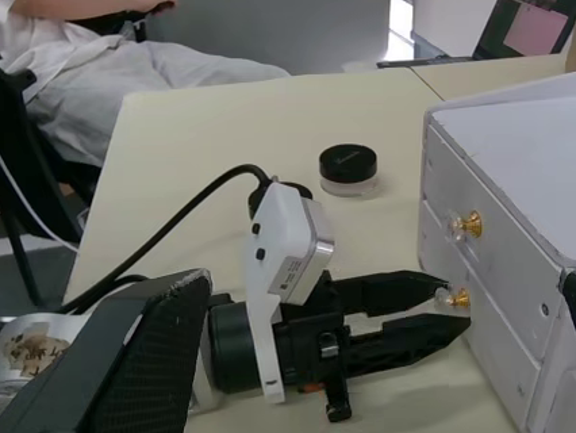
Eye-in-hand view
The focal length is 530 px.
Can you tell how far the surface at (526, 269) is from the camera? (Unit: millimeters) 229 millimeters
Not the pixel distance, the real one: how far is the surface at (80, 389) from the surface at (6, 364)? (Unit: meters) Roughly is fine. 0.24 meters
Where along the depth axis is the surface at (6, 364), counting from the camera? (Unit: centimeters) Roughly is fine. 27 centimeters
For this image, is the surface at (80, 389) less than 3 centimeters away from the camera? no
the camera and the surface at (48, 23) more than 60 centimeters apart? yes
